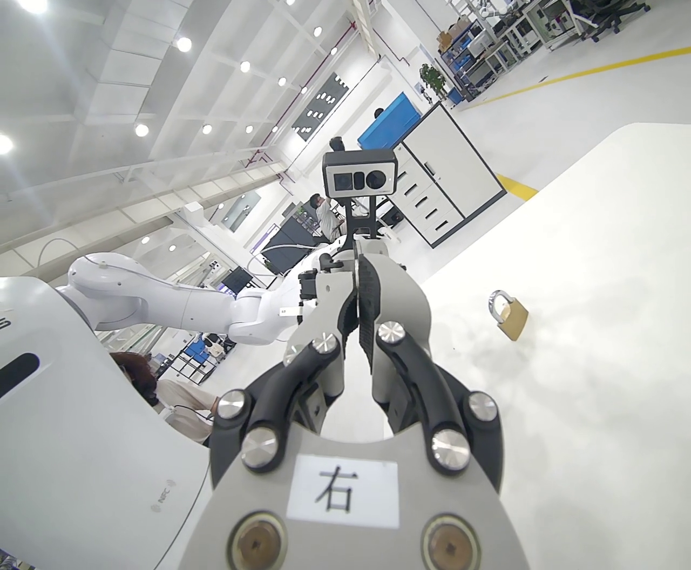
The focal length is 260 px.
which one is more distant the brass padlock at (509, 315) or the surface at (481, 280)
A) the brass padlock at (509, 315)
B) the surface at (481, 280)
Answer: B
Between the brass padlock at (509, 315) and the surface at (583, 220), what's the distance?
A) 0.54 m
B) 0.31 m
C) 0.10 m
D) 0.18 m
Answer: D
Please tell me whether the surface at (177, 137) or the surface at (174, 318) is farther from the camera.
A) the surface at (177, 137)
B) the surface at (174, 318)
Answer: A
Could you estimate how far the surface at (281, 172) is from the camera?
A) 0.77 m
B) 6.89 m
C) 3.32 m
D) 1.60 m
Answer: B
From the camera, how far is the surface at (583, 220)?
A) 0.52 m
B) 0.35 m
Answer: B
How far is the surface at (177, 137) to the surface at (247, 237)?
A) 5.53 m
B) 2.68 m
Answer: B
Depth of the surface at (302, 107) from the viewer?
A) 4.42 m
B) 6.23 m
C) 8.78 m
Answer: B
